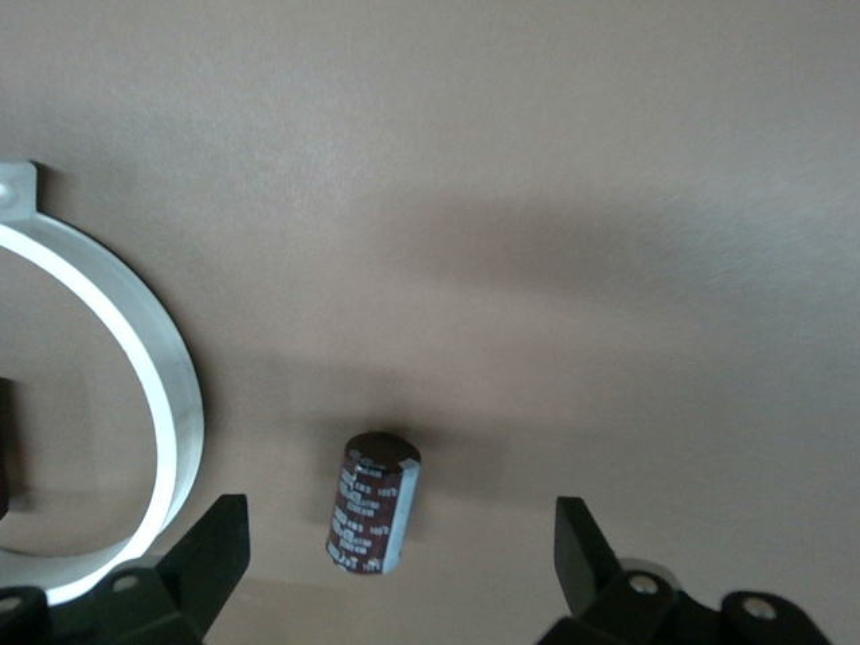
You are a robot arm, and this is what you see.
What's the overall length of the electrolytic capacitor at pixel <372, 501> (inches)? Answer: I'd say 2.1 in.
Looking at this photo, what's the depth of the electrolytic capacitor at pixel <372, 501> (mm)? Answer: Its depth is about 190 mm.
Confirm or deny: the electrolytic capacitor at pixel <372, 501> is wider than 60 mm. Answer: nope
